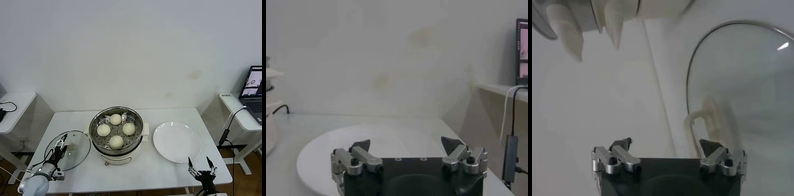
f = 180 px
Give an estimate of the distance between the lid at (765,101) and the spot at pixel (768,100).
3 millimeters

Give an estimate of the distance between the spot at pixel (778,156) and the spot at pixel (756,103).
67 millimeters

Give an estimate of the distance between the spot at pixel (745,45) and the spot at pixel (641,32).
417 millimeters

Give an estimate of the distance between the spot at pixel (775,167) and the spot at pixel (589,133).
478 millimeters

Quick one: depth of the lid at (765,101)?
204 millimeters

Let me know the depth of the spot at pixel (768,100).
202 millimeters

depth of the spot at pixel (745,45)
210 millimeters

